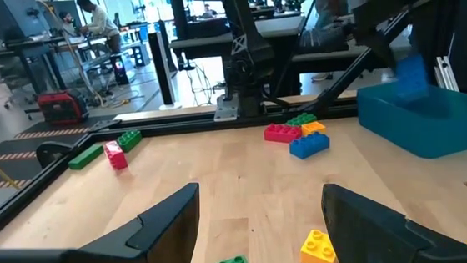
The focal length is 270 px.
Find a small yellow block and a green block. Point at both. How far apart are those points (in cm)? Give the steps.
Small yellow block: pixel (318, 255), depth ≈ 25.6 cm
Green block: pixel (90, 154), depth ≈ 53.1 cm
Gap in the image plane ≈ 37.9 cm
Depth gap = 53.1 - 25.6 = 27.5 cm
Straight-line distance = √(gap in the image plane² + depth gap²) = √(37.9² + 27.5²) = 46.8 cm
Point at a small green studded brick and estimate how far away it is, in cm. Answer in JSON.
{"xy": [305, 118], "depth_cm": 53.8}
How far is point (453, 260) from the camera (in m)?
0.049
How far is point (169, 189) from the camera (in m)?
0.416
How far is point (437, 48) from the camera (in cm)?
50.9
